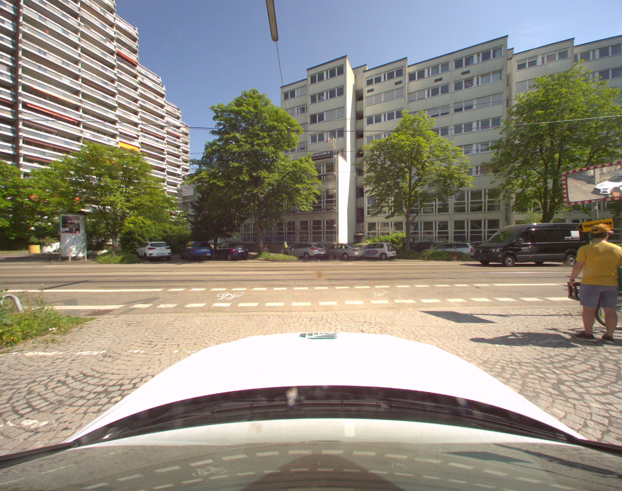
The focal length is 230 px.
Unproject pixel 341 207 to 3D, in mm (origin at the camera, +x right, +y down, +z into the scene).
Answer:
(3196, -4511, 28557)

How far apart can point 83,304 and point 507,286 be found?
13.0 m

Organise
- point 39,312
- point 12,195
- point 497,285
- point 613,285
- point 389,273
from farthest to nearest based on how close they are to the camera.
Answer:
point 12,195 → point 389,273 → point 497,285 → point 39,312 → point 613,285

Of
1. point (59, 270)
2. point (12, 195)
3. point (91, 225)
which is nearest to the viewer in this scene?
point (59, 270)

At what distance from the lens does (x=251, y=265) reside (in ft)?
49.1

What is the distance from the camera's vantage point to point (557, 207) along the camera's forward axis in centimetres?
933

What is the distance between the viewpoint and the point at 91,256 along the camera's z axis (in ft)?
78.8

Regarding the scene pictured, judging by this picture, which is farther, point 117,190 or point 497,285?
point 117,190

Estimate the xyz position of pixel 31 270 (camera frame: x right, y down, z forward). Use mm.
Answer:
(-16468, 1487, 13494)

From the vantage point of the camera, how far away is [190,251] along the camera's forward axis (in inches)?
732

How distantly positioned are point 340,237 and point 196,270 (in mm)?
18425

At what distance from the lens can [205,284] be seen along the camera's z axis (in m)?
8.66

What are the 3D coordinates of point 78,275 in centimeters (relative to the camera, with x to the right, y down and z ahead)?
(-1126, 148, 1107)

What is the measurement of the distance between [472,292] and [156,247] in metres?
21.0

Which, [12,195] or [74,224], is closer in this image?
[74,224]

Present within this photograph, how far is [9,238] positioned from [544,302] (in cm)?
6058

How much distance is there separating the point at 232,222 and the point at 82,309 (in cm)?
1765

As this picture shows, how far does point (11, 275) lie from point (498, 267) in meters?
25.4

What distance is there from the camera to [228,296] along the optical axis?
23.1ft

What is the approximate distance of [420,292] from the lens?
285 inches

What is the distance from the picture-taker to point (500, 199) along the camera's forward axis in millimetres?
28319

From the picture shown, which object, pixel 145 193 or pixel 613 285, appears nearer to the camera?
pixel 613 285

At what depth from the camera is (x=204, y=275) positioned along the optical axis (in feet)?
35.2
